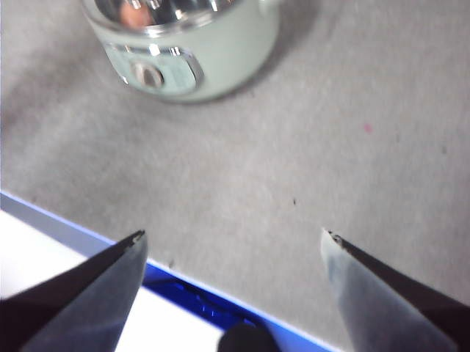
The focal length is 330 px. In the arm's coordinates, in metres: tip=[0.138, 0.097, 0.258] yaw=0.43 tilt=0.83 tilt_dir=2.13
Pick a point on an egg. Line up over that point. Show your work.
Egg: pixel (134, 18)
Spot straight below the gripper: (269, 299)
Gap right in the picture ≈ -0.165 m
Gap up in the picture ≈ 0.342 m
Picture right, in the arm's axes = (cos(yaw), sin(yaw)) = (cos(0.43), sin(0.43)) = (0.909, 0.417)
Picture up, in the arm's axes = (-sin(yaw), cos(yaw)) = (-0.417, 0.909)
Move = gap right × picture right + gap up × picture up = -0.165 × (0.909, 0.417) + 0.342 × (-0.417, 0.909) = (-0.293, 0.242) m
Goal = tip + move = (0.138, 0.097) + (-0.293, 0.242) = (-0.155, 0.339) m
Distance to move = √((-0.293)² + 0.242²) = 0.380 m
Lined up before moving (within 0.02 m)? 0.380 ≥ 0.02, so no
